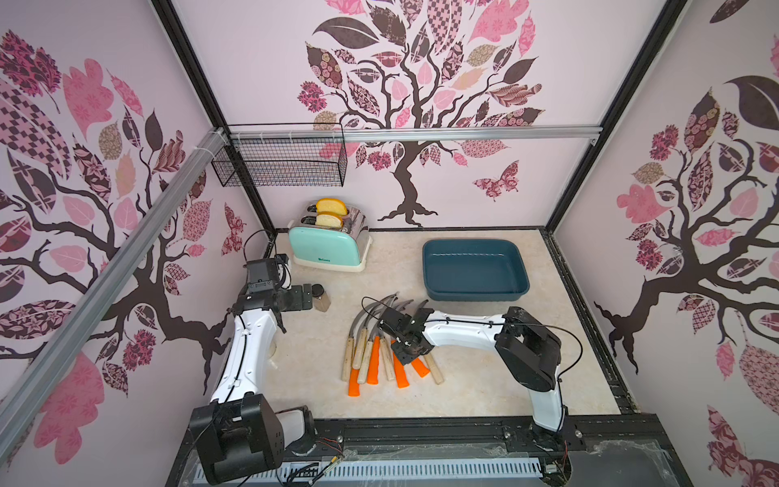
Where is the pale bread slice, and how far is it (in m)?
(323, 219), 1.004 m
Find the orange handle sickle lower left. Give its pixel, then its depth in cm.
(354, 383), 83.5 cm
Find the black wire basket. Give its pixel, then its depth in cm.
(243, 163), 99.4 cm
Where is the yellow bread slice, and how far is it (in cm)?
(332, 205), 102.7 cm
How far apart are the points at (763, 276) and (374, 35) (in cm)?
98.2
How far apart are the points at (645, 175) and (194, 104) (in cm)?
126.5
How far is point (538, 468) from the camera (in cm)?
71.8
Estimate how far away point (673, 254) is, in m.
0.726
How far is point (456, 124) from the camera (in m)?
0.948
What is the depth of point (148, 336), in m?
0.665
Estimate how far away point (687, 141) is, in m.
0.688
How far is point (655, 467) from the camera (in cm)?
71.7
